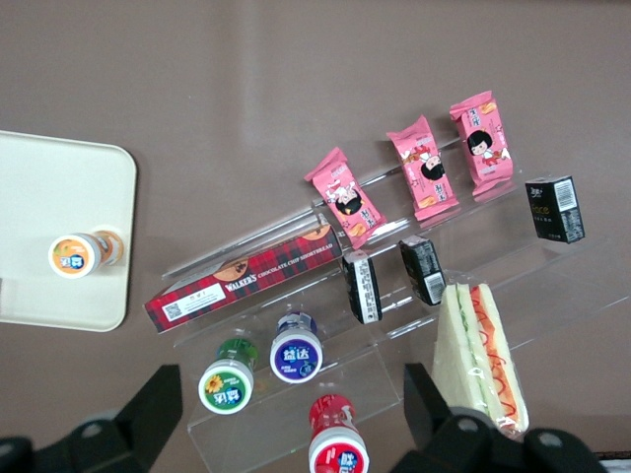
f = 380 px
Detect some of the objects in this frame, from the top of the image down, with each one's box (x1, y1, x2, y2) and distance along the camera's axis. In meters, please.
1. pink snack packet: [450, 91, 514, 196], 0.477 m
2. pink snack packet: [386, 115, 458, 221], 0.485 m
3. white tray: [0, 131, 137, 331], 0.523 m
4. clear acrylic display stand: [166, 147, 626, 473], 0.576 m
5. pink snack packet: [305, 148, 386, 249], 0.477 m
6. small black box: [526, 176, 585, 243], 0.420 m
7. red plaid cookie box: [144, 225, 342, 332], 0.439 m
8. orange-labeled white bottle: [48, 231, 123, 279], 0.455 m
9. small black box: [398, 236, 446, 305], 0.413 m
10. small black box: [342, 250, 383, 323], 0.412 m
11. wrapped sandwich: [432, 284, 528, 437], 0.350 m
12. blue-capped bottle: [270, 311, 323, 383], 0.391 m

